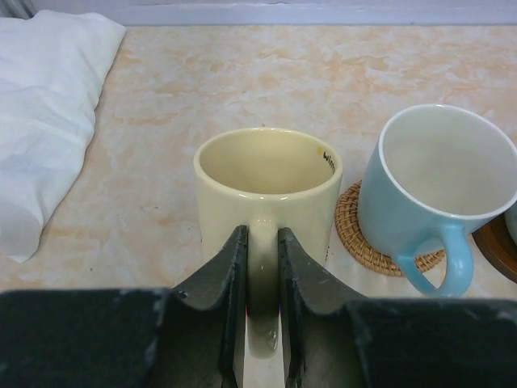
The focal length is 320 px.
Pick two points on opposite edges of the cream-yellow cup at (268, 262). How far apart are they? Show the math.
Real size ~ 12.3 cm
Endpoints: (268, 128), (268, 356)
Size in the image = 356 - 128 = 228 px
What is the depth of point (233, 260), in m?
0.10
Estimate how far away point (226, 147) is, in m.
0.18
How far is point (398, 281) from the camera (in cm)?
25.5
